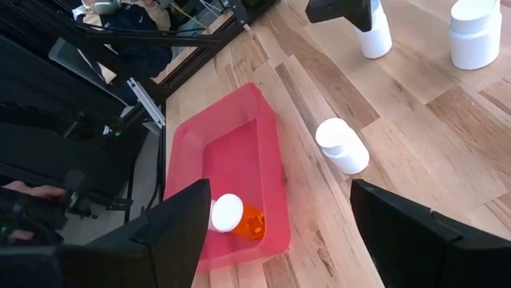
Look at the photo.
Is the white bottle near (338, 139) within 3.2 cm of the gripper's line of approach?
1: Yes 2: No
2
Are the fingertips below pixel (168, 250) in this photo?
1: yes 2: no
2
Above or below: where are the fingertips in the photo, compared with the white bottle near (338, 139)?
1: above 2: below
2
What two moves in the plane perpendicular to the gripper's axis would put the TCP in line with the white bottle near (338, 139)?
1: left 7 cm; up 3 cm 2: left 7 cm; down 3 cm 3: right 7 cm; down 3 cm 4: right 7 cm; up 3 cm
3
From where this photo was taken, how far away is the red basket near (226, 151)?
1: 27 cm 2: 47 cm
2
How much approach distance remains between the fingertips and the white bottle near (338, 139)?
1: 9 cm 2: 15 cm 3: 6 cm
2
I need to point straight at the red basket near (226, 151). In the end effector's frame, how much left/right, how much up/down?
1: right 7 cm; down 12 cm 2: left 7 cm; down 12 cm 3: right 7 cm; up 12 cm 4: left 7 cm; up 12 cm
2
